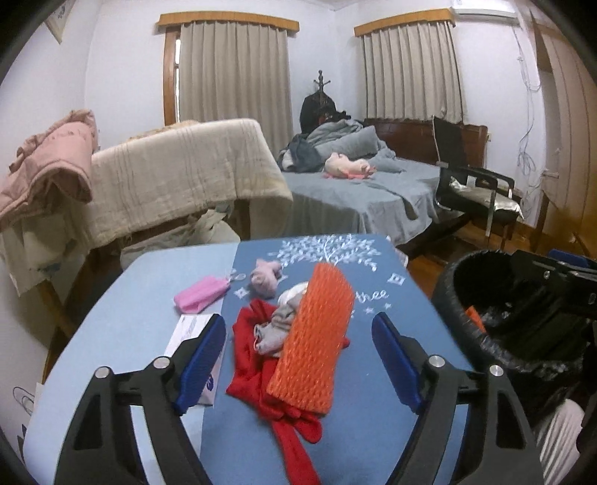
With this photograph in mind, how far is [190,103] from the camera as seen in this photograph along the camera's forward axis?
188.7 cm

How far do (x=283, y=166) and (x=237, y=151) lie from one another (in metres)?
1.111

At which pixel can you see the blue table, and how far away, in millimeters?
(149,324), 268 millimeters

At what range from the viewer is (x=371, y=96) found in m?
2.466

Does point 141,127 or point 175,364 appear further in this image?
point 141,127

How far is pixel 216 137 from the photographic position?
0.599m

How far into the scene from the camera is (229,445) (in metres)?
0.138

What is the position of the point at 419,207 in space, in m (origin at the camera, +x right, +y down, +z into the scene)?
(0.672, -0.261, 1.136)

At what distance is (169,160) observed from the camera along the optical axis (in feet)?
1.794

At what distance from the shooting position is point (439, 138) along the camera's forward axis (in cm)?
105.7

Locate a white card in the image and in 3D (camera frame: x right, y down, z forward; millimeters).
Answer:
(190,328), at (-121, 83, 226)

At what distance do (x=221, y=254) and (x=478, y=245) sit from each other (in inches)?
73.65

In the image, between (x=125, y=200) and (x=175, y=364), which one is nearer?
(x=175, y=364)

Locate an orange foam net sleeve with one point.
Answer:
(315, 337)

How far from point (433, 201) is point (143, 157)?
4.747ft

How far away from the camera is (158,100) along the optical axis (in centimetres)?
170.7

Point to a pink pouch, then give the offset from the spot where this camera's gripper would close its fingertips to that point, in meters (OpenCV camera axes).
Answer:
[202, 294], offset (-0.134, 0.022, 0.165)

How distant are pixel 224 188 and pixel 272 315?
22.44 inches

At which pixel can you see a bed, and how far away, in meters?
[366,194], 0.979 meters

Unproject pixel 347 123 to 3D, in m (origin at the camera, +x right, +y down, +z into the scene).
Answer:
(0.379, -1.028, 1.559)

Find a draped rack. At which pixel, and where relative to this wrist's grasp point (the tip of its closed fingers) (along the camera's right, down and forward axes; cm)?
(168, 175), offset (-38.0, -26.4, 43.1)

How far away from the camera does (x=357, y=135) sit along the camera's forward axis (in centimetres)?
152.9

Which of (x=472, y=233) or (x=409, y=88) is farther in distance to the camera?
(x=409, y=88)
